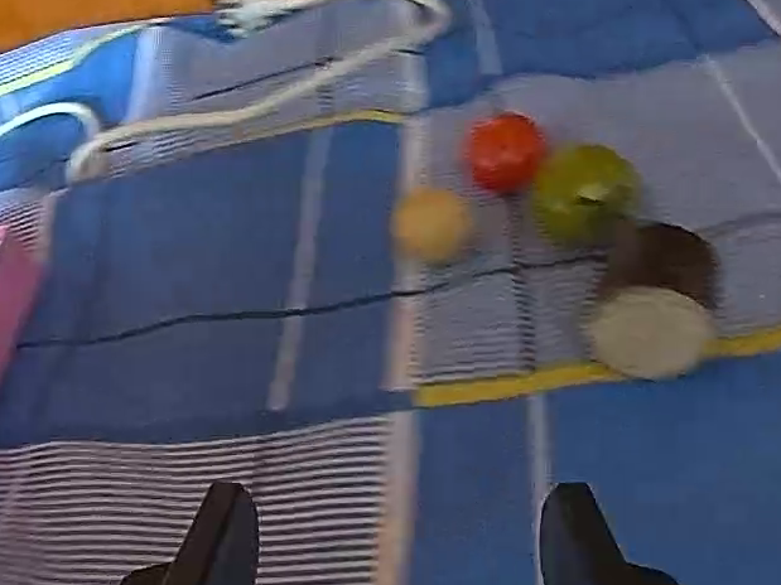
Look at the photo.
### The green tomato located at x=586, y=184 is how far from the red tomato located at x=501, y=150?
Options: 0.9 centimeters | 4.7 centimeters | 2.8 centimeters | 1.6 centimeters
4.7 centimeters

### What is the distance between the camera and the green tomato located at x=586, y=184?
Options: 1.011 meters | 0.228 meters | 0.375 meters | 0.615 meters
0.228 meters

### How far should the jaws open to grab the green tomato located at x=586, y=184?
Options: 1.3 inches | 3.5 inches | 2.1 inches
1.3 inches

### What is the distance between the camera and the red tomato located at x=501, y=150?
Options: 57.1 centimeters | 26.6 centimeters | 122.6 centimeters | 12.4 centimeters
26.6 centimeters

